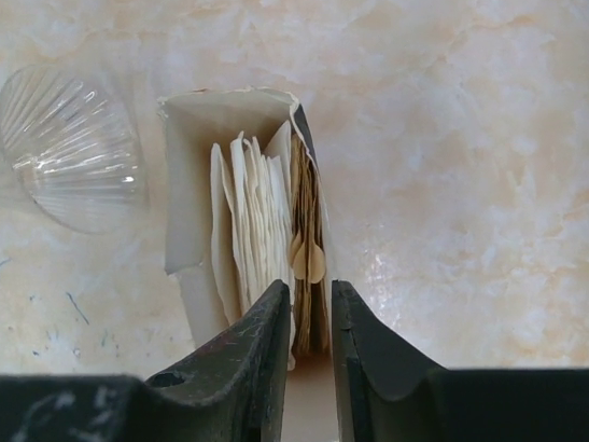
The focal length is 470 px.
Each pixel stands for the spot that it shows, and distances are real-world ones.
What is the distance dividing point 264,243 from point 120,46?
20.7cm

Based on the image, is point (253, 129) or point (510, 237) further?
point (510, 237)

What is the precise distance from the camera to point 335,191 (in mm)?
307

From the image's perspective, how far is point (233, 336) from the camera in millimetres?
97

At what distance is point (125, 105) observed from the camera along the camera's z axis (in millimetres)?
307

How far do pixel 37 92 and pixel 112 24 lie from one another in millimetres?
65

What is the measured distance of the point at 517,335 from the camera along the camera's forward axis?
307mm

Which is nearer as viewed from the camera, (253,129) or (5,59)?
(253,129)

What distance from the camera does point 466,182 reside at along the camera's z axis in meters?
0.308

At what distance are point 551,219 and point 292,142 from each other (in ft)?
0.738

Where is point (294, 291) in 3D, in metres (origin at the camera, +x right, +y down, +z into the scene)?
(0.000, 0.026, 0.174)

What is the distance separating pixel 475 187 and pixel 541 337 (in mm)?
113

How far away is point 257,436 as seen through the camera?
0.275ft

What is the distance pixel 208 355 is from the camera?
0.087 m

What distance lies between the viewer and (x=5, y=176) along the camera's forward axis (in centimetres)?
30.7

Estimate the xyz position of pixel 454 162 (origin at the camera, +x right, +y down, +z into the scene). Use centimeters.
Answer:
(10.9, -4.0, 30.8)

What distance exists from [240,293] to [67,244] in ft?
0.577

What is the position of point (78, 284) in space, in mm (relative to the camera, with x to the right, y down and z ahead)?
(-138, 41, 307)

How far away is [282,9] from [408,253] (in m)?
0.182

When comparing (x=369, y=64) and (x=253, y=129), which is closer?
(x=253, y=129)

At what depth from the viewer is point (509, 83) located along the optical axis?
30.9cm
